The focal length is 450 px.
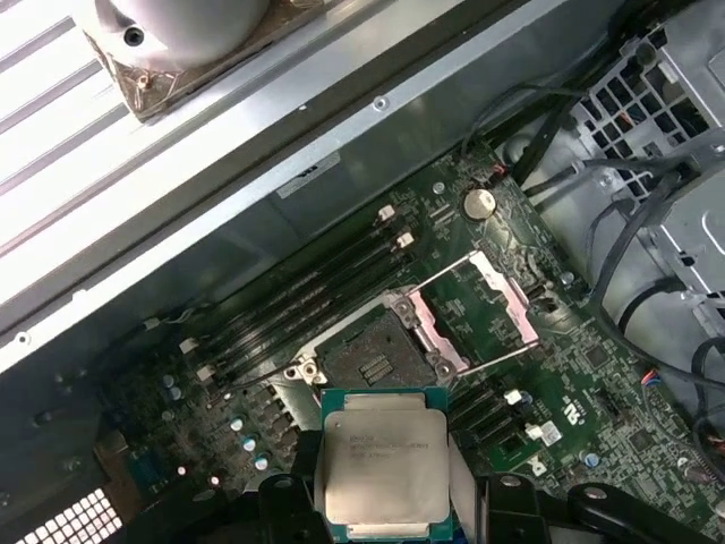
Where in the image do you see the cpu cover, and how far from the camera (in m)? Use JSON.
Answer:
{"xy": [513, 307], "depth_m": 0.283}

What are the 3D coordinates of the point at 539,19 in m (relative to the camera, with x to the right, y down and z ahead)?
(0.060, -0.086, 0.149)

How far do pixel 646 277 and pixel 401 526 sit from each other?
0.247m

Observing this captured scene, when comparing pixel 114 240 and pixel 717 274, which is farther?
pixel 717 274

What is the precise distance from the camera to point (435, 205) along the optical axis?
0.293 metres

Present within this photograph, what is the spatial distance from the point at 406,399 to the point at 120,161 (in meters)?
0.282

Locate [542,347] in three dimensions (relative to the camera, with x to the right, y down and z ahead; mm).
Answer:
(116, 45, 286)

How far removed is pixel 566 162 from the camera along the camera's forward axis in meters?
0.310

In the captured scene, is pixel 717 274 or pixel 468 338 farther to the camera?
pixel 468 338

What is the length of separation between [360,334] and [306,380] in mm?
44

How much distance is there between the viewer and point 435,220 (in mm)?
293

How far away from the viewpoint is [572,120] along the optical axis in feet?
1.001

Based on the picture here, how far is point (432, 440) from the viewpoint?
0.155 metres

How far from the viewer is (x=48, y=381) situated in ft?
0.704

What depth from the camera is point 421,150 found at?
0.261 meters

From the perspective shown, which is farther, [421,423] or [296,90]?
[296,90]

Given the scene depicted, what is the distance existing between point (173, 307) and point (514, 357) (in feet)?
0.689

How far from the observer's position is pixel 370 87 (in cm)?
14.5
